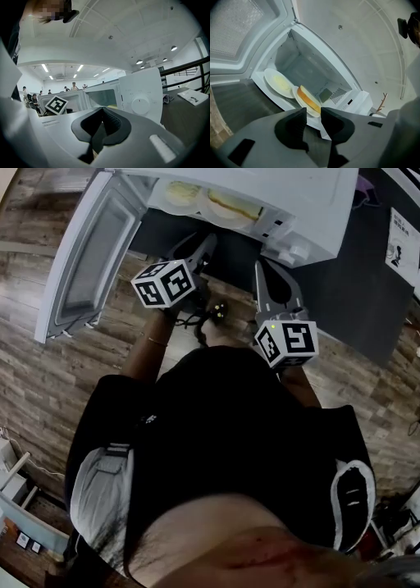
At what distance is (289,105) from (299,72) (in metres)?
0.27

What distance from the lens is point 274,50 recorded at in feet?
0.43

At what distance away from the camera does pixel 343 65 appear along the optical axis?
0.15 meters

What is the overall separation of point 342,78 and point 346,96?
0.07 metres

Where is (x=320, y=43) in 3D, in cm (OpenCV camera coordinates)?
(1.4, -11.0, 12.9)

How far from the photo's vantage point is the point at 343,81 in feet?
0.61

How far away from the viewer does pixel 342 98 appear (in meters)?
0.18

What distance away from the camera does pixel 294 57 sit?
0.33 metres

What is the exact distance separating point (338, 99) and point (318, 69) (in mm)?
249

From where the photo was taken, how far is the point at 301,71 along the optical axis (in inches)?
15.05

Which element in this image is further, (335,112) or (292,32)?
(292,32)

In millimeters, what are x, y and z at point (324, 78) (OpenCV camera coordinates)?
(72, -42, 404)

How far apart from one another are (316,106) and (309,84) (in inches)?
8.83

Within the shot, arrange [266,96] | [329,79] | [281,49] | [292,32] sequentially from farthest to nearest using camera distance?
1. [329,79]
2. [281,49]
3. [266,96]
4. [292,32]

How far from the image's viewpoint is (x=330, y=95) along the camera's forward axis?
25.5 centimetres

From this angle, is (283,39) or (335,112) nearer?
(335,112)

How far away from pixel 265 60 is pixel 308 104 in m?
0.21

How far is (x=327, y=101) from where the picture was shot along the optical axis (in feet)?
0.78

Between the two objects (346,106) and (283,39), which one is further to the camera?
(346,106)

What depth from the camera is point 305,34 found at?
0.388ft

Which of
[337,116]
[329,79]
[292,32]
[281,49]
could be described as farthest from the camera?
[329,79]

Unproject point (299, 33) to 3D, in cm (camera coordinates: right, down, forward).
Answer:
(-4.4, -14.1, 11.5)

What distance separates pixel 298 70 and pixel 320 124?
0.35 m
